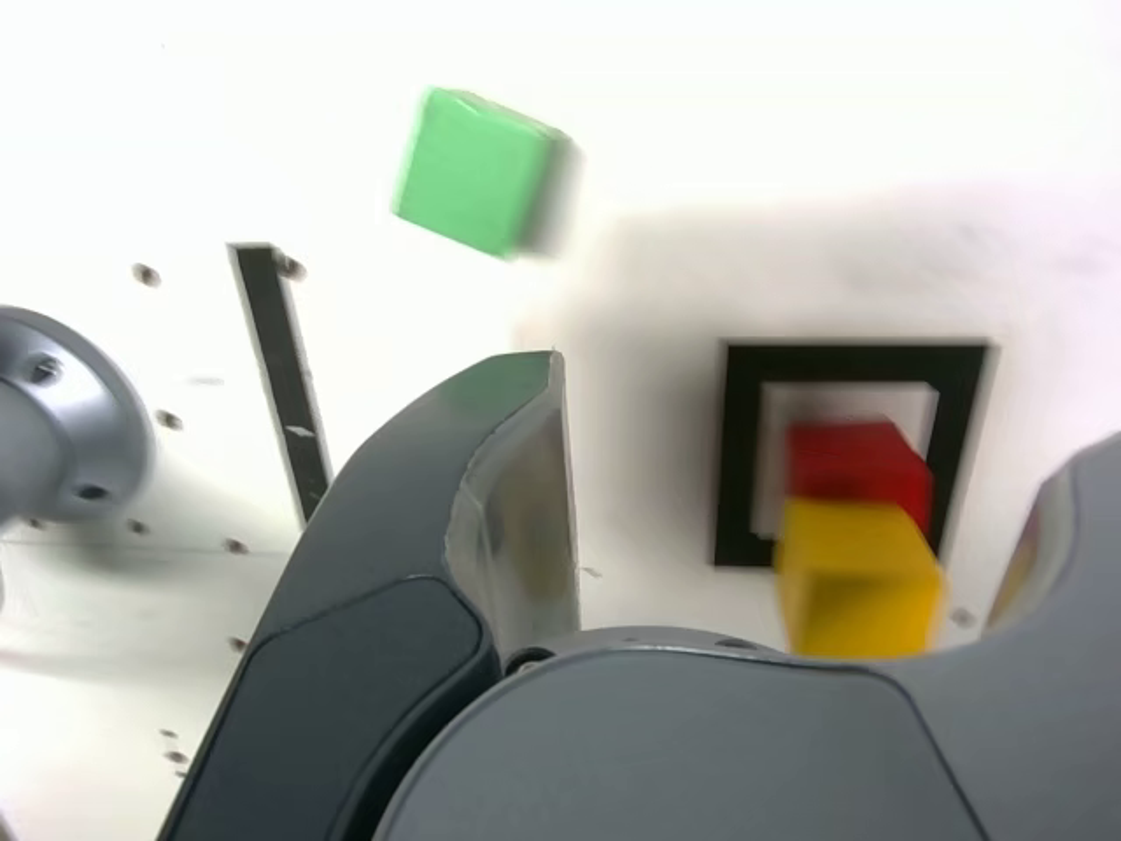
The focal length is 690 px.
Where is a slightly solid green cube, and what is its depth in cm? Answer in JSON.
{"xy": [477, 167], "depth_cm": 20.5}
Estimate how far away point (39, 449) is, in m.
0.283
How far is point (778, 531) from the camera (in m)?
0.292
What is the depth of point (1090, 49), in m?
0.206
